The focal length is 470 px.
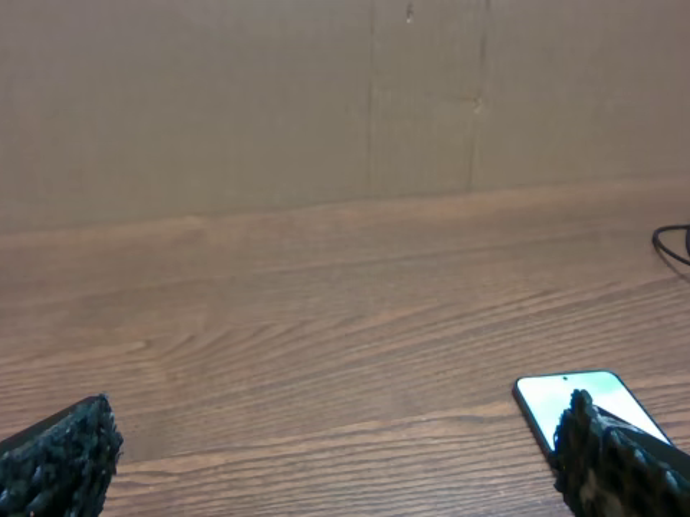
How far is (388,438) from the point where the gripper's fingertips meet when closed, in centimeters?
21.9

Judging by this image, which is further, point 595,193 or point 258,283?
point 595,193

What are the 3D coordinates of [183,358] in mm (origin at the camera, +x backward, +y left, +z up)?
(-367, 127, -79)

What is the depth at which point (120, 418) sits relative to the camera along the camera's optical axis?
31.5 cm

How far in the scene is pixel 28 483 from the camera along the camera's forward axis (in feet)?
0.231

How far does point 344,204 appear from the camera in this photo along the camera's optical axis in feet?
2.063

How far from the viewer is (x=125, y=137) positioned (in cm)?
55.4

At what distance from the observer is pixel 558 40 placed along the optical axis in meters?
0.592

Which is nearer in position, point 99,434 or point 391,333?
point 99,434

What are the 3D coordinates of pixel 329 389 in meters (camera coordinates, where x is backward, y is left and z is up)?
(-0.334, 0.011, -0.094)

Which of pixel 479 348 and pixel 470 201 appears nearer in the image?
pixel 479 348

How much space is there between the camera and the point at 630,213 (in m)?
0.590

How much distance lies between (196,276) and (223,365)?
144 mm

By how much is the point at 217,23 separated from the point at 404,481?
0.496 m

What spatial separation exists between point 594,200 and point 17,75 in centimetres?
71.3

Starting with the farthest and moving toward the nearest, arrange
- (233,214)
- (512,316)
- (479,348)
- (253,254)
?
(233,214) → (253,254) → (512,316) → (479,348)

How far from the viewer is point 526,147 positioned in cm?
65.0

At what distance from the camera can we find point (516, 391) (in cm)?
32.4

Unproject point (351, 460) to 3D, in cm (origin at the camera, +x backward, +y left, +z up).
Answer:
(-28.4, -0.4, -12.3)

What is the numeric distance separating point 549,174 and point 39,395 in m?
0.658

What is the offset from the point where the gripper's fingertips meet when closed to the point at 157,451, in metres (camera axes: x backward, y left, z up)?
(-0.196, 0.117, -0.087)

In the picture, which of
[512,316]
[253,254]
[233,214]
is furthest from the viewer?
[233,214]

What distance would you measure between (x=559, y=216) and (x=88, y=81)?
580mm

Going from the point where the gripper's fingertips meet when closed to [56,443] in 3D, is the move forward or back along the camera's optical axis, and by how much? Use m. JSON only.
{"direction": "back", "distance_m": 0.019}

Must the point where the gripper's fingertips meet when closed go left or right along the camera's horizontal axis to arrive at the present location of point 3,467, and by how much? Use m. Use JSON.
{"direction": "left", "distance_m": 0.048}

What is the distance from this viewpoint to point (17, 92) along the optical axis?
513 mm

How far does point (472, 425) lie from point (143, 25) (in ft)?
1.688
